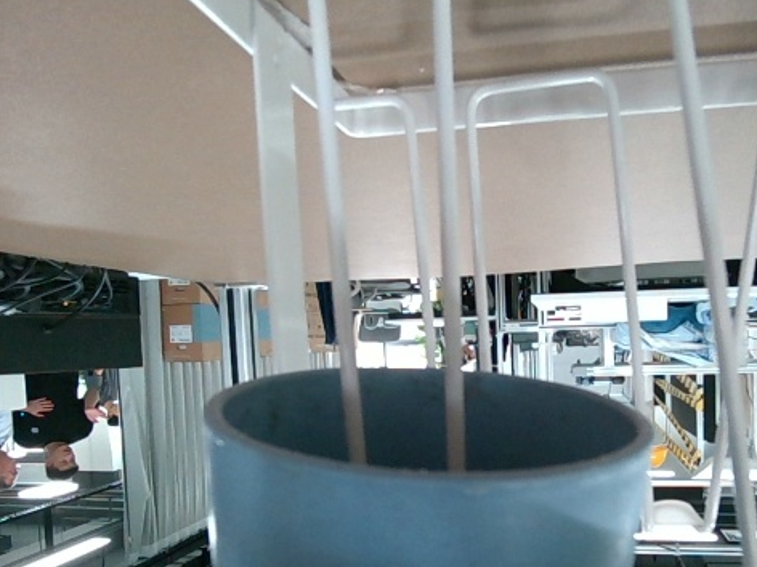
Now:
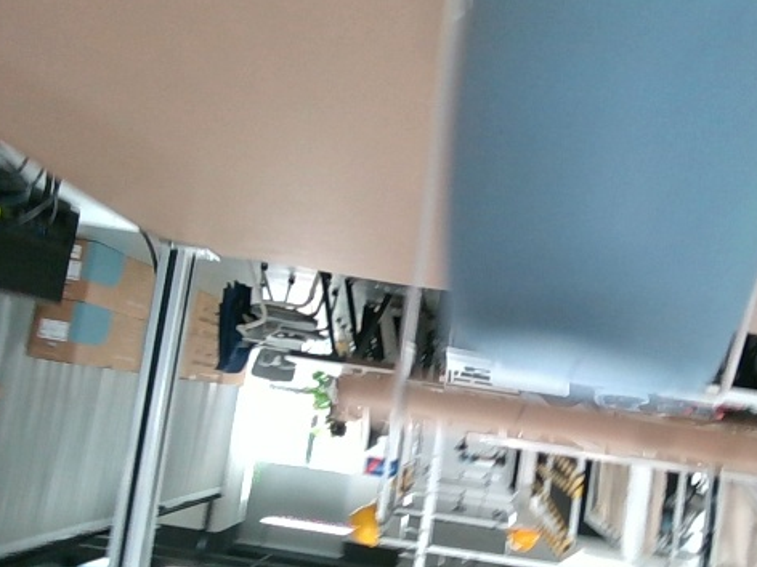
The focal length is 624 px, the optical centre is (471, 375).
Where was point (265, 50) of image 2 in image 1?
[195, 171]
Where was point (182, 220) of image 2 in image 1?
[230, 269]
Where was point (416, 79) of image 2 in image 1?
[352, 162]
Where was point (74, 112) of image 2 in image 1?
[75, 232]
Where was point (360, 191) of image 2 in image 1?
[363, 232]
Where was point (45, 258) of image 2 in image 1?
[118, 329]
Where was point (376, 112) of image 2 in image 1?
hidden
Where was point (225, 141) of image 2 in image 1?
[214, 226]
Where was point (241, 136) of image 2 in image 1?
[226, 220]
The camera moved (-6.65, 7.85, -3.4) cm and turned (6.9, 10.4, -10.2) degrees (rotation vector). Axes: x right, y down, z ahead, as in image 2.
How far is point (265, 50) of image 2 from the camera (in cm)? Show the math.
Match in image 1: (195, 171)
Lens distortion: small
Corrected for the turn = (195, 171) rotated by (-6.9, -10.4, 10.2) degrees = (99, 178)
Shift in x = 99 − 265 = -166 px
Pixels from centre = 99 − 471 = -372 px
Depth = (focal length × move right − pixels from centre × move ahead) ÷ shift = (624 × (-6.65) − (-372) × (-3.4)) ÷ (-166) = (-4149.6 − 1264.8) ÷ (-166) = -5414.4 ÷ (-166) = 32.6 cm
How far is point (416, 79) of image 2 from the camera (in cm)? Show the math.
Match in image 1: (352, 162)
Lens distortion: small
Corrected for the turn = (352, 162) rotated by (-6.9, -10.4, 10.2) degrees = (271, 207)
Shift in x = 271 − 416 = -145 px
Pixels from centre = 271 − 471 = -200 px
Depth = (focal length × move right − pixels from centre × move ahead) ÷ shift = (624 × (-6.65) − (-200) × (-3.4)) ÷ (-145) = (-4149.6 − 680) ÷ (-145) = -4829.6 ÷ (-145) = 33.3 cm
